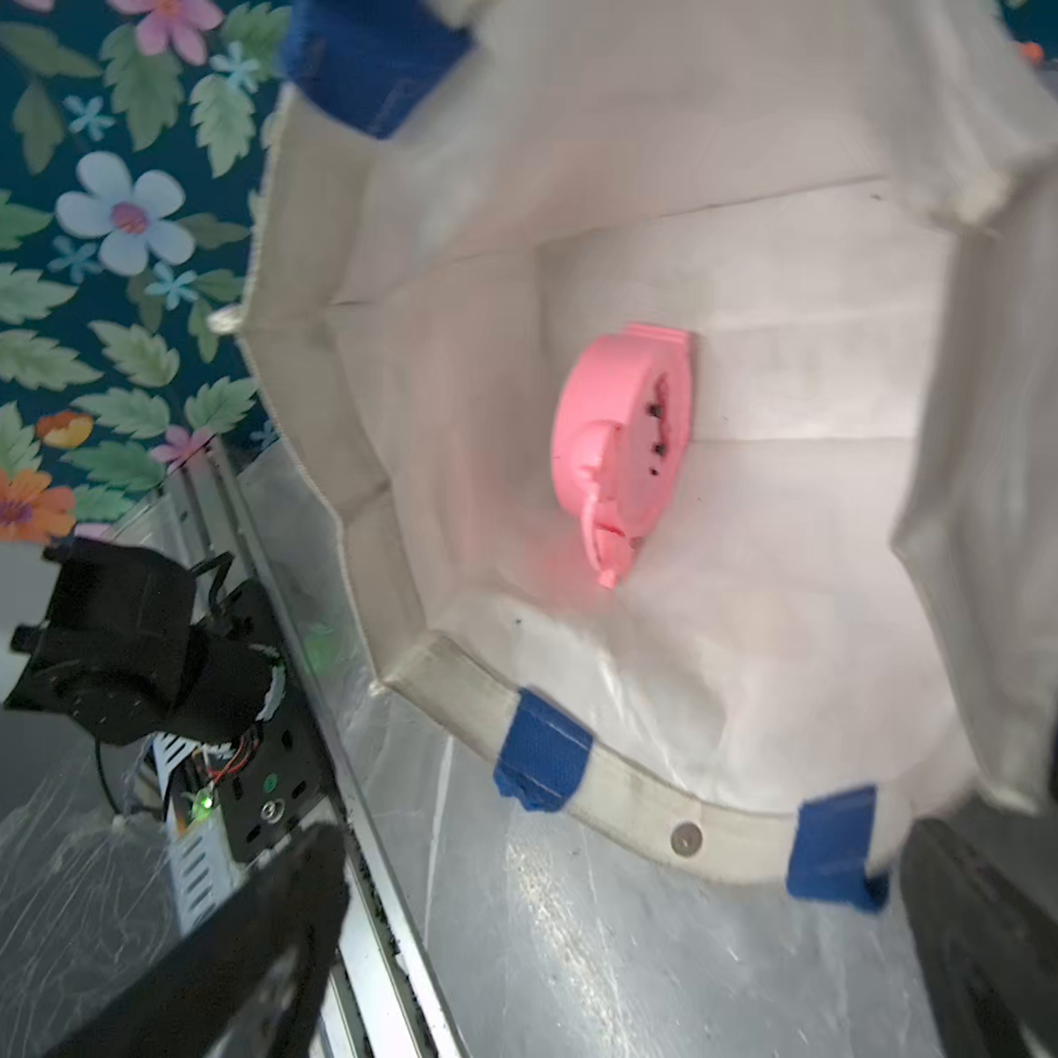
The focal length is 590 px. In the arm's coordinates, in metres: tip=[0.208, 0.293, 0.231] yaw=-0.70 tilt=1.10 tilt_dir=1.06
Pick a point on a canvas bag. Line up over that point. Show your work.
Canvas bag: at (742, 229)
Where the gripper would land: (776, 919)
Error right in the picture ≈ 0.041 m (as if seen from straight overhead; perspective puts the point's pixel left of the landing spot)
Error up in the picture ≈ 0.251 m
Picture right, in the arm's axes = (cos(yaw), sin(yaw)) = (cos(-0.70), sin(-0.70)) = (0.765, -0.644)
Picture up, in the arm's axes = (-sin(yaw), cos(yaw)) = (0.644, 0.765)
Move = error right × picture right + error up × picture up = 0.041 × (0.765, -0.644) + 0.251 × (0.644, 0.765) = (0.193, 0.166) m
Goal = tip + move = (0.208, 0.293) + (0.193, 0.166) = (0.401, 0.459) m
Length of the move = √(0.193² + 0.166²) = 0.255 m
Lined up before moving (within 0.02 m)? 0.255 ≥ 0.02, so no
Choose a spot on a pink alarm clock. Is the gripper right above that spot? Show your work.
Pink alarm clock: at (622, 449)
Where the gripper would land: (776, 919)
Error right in the picture ≈ -0.031 m
Error up in the picture ≈ 0.172 m
Picture right, in the arm's axes = (cos(yaw), sin(yaw)) = (cos(-0.70), sin(-0.70)) = (0.765, -0.644)
Picture up, in the arm's axes = (-sin(yaw), cos(yaw)) = (0.644, 0.765)
Move = error right × picture right + error up × picture up = -0.031 × (0.765, -0.644) + 0.172 × (0.644, 0.765) = (0.087, 0.152) m
Goal = tip + move = (0.208, 0.293) + (0.087, 0.152) = (0.295, 0.445) m
Length of the move = √(0.087² + 0.152²) = 0.175 m
Lined up (within 0.02 m)? 0.175 ≥ 0.02, so no
